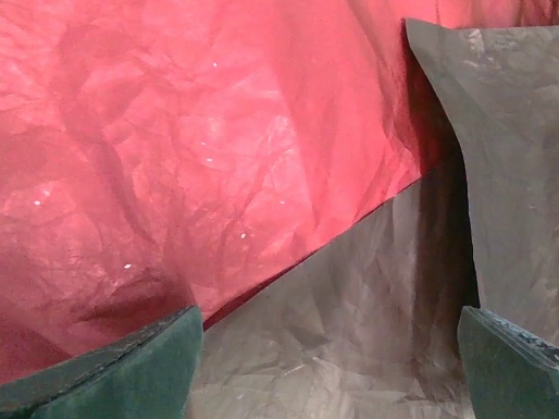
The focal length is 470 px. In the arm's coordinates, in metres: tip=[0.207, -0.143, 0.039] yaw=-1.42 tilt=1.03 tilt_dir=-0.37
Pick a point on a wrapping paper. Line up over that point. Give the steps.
Wrapping paper: at (134, 144)
Going straight down, the gripper lands at: (277, 309)
Offset right in the picture ≈ -0.051 m
Offset up in the picture ≈ 0.053 m
Picture right, in the arm's axes = (cos(yaw), sin(yaw)) = (cos(-1.42), sin(-1.42)) = (0.150, -0.989)
Picture up, in the arm's axes = (-sin(yaw), cos(yaw)) = (0.989, 0.150)
Move = offset right × picture right + offset up × picture up = -0.051 × (0.150, -0.989) + 0.053 × (0.989, 0.150) = (0.045, 0.058) m
Goal = tip + move = (0.207, -0.143) + (0.045, 0.058) = (0.252, -0.085) m
Distance to move = √(0.045² + 0.058²) = 0.073 m
Already lined up (within 0.02 m)? 0.073 ≥ 0.02, so no
